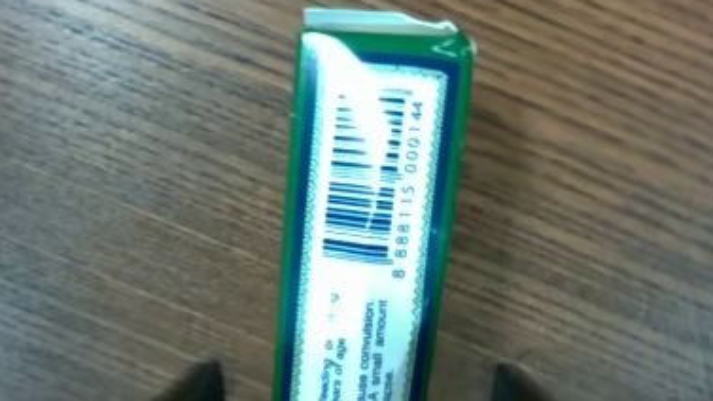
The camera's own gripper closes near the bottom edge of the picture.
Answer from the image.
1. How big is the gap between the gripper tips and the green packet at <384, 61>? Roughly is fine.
2 inches
